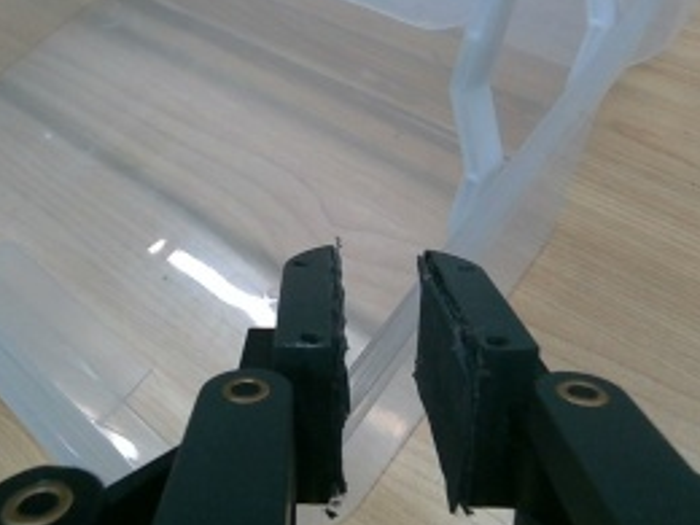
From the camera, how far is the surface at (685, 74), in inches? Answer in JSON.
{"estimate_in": 10.5}
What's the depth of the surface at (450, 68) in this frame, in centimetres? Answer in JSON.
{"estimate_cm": 28.5}
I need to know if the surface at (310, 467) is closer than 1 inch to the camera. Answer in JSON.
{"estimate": false}
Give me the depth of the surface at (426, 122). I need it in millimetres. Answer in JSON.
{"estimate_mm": 270}
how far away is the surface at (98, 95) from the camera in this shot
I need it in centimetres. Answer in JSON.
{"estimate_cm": 30.8}
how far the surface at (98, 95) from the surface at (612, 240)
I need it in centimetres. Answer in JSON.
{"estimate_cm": 26.2}
